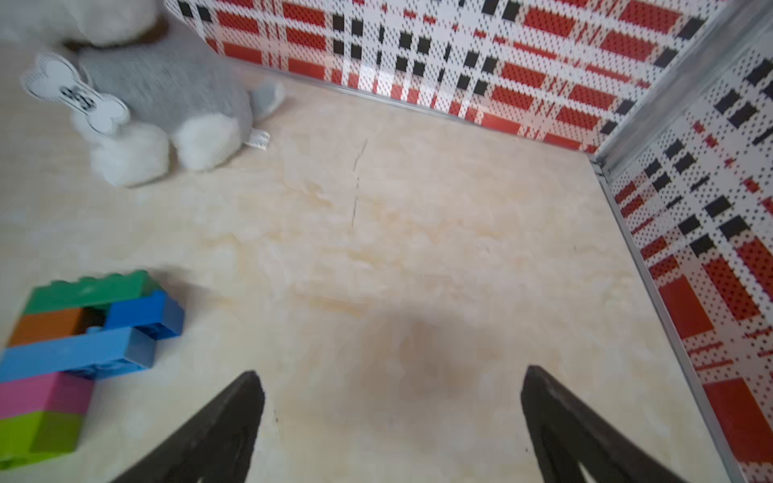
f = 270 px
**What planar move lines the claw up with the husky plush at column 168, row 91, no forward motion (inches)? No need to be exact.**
Left: 8 in, up: 4 in.

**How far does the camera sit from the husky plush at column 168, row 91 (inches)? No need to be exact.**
9 in.

